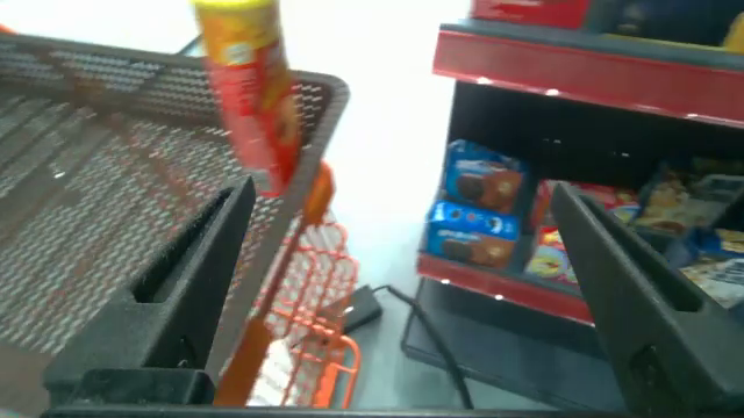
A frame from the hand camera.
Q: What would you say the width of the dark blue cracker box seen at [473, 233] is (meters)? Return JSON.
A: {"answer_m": 0.115}
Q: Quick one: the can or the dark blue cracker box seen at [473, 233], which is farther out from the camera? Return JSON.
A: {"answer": "dark blue cracker box"}
